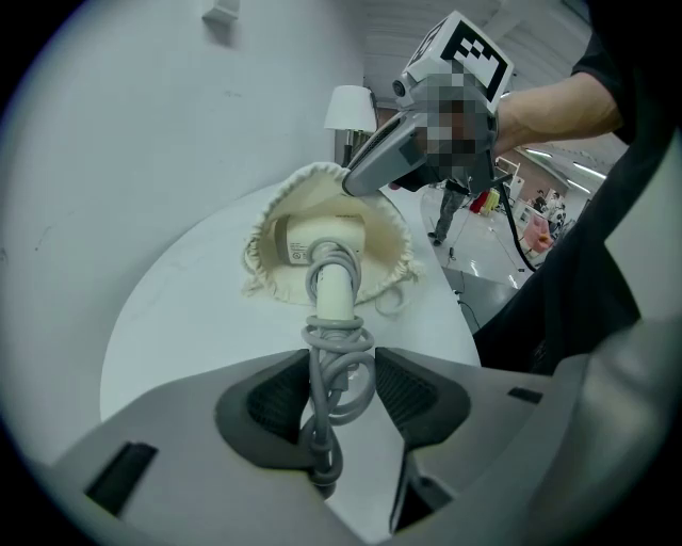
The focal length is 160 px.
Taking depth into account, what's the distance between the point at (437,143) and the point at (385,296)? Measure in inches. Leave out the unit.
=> 6.7
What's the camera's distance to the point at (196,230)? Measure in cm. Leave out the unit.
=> 29.3
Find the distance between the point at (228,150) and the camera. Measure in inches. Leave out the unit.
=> 12.8
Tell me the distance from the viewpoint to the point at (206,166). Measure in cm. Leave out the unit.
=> 28.5
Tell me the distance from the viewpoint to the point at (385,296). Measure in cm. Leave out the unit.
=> 20.0
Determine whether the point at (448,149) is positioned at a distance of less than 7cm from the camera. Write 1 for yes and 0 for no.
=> 0
